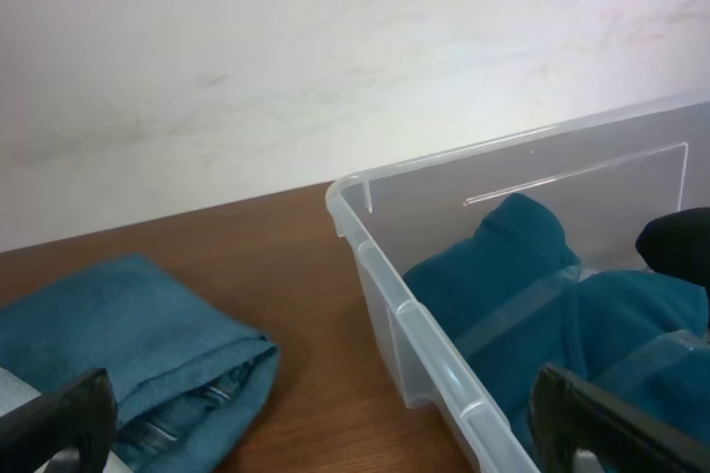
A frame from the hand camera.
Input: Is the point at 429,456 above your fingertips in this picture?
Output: no
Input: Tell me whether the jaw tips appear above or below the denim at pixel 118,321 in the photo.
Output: below
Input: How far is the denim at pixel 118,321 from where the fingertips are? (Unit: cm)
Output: 27.6 cm
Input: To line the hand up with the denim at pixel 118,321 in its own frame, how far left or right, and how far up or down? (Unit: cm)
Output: left: 15.7 cm and down: 12.6 cm
